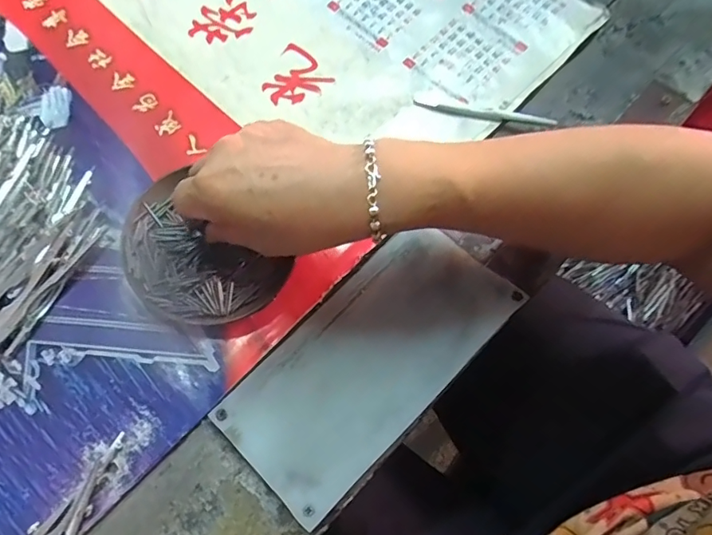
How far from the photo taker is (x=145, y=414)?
316mm

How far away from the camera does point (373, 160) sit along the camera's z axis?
0.266 metres

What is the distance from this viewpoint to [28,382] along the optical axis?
1.053 ft

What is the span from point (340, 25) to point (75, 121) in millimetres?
223

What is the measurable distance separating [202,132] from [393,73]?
0.509ft

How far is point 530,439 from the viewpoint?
495 mm

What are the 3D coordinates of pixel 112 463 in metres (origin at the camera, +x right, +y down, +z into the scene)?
(-0.153, 0.123, 0.303)

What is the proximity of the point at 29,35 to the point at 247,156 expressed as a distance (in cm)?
28.1

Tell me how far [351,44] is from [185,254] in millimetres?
221

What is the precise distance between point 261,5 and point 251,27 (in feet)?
0.078

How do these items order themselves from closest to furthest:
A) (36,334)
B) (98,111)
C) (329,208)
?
(329,208) → (36,334) → (98,111)

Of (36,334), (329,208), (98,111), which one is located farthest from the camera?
(98,111)

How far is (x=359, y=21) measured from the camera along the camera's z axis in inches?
17.37

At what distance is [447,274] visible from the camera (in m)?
0.351

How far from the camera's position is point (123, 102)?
15.80 inches

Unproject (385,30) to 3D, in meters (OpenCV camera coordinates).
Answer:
(0.022, -0.189, 0.439)

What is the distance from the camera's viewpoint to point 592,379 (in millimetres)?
446

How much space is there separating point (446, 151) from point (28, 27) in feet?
1.196

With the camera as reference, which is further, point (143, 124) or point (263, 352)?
point (143, 124)

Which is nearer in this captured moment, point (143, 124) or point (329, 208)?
point (329, 208)

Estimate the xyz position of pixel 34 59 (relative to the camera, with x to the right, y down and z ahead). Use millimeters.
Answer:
(-256, -164, 409)

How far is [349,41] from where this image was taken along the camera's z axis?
433 mm

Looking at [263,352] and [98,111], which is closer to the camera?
[263,352]
